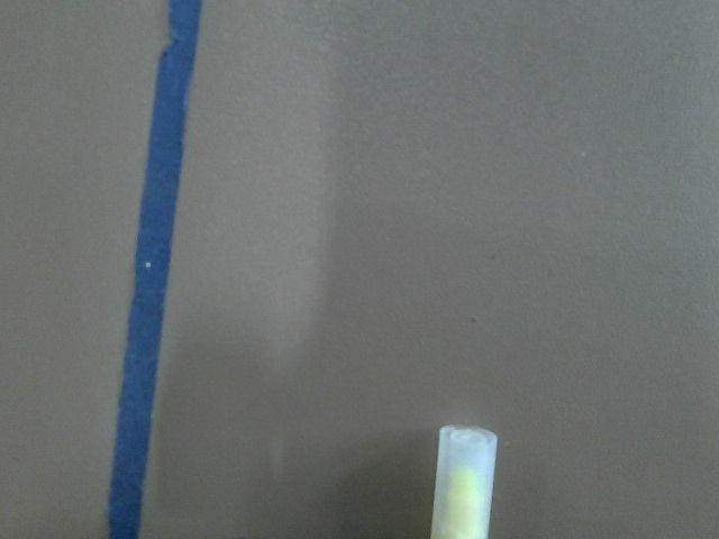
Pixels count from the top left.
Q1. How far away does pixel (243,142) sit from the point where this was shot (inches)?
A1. Looks like 5.8 inches.

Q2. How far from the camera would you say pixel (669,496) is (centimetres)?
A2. I'd say 15.2 centimetres.

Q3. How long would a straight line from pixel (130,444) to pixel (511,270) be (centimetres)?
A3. Somewhere around 12.2 centimetres.

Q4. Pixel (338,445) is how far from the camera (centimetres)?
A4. About 15.2 centimetres from the camera.

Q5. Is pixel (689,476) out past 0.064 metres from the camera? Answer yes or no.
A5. Yes.

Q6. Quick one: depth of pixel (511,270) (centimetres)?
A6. Looks like 14.9 centimetres.

